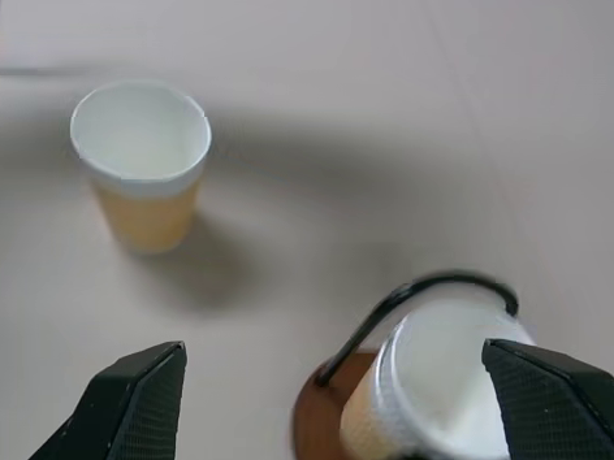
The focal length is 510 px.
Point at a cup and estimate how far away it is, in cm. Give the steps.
Pixel: (141, 135)
Endpoints: (118, 84), (185, 233)
Apparent size = √((185 − 118)² + (233 − 84)²) = 163 px
Actual size ≈ 9.6 cm
Depth = focal length × actual size / apparent size = 510 × 9.6 / 163 = 30.0 cm
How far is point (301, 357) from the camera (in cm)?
32.7
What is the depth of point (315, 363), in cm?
32.8
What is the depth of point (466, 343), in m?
0.232
